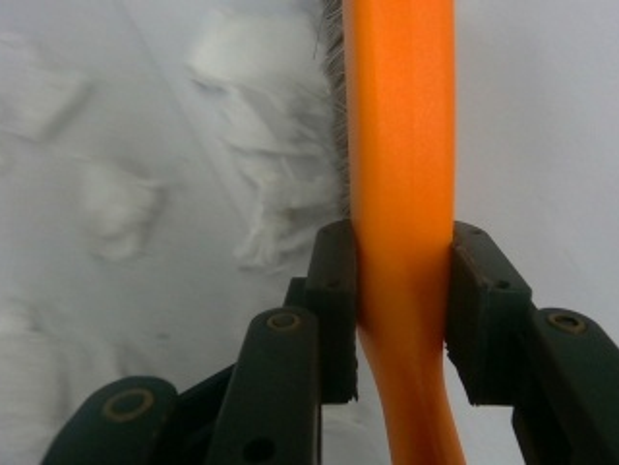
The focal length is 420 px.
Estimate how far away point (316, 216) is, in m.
0.17
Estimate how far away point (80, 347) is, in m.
0.16
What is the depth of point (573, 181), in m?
0.18
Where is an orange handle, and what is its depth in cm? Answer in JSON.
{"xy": [397, 30], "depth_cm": 8.3}
